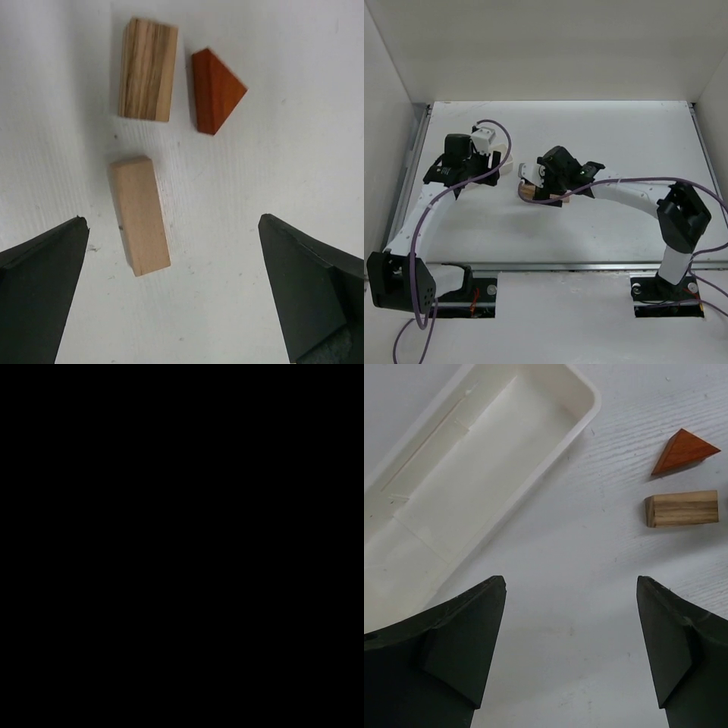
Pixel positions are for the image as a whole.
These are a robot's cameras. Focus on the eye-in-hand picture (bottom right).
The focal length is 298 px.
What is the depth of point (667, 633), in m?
0.10
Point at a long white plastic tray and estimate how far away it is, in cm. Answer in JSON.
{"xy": [464, 478], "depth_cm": 28.3}
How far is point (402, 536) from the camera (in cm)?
28.7
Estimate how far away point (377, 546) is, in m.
0.29
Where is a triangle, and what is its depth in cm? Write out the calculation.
Position in the image: (684, 451)
Opposite edges: (676, 432), (687, 465)
Size in pixels = √((687 − 676)² + (465 − 432)²) = 35 px
Actual size ≈ 3.0 cm
Depth = focal length × actual size ÷ size in pixels = 298 × 3.0 ÷ 35 = 25.5 cm
